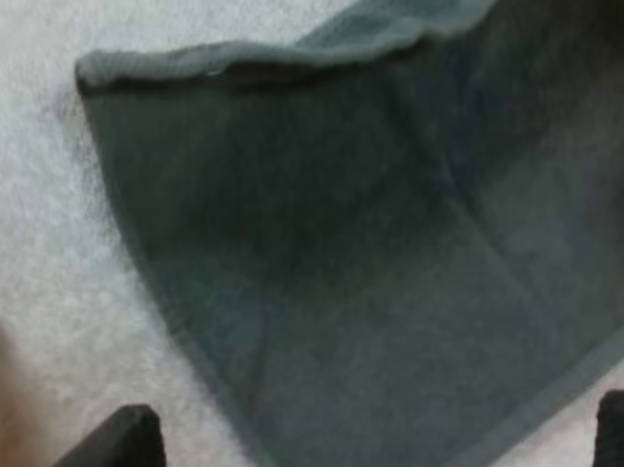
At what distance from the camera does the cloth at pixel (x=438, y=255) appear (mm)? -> 375
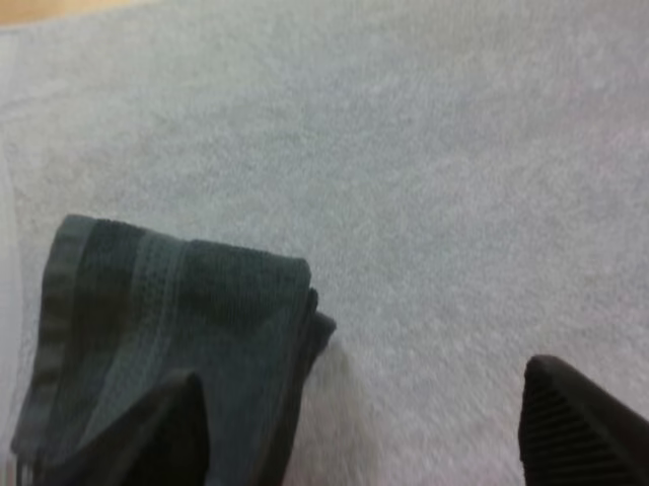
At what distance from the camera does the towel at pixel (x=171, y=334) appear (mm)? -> 344
